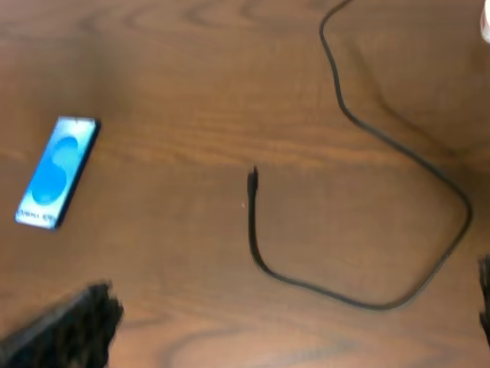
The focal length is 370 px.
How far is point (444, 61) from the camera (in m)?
0.440
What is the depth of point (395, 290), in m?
0.359
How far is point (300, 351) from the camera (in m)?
0.358
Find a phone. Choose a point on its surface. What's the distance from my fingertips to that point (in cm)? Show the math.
Where the fingertips would meet: at (282, 302), depth ≈ 9.5 cm
Phone: at (47, 197), depth ≈ 49.0 cm
Forward = object depth − fingertip depth = 49.0 − 9.5 = 39.5 cm
Right of the fingertips ≈ -31.3 cm
Down from the fingertips ≈ 0.8 cm
Straight-line distance = √(forward² + right² + down²) = √(39.5² + (-31.3)² + 0.8²) = 50.4 cm
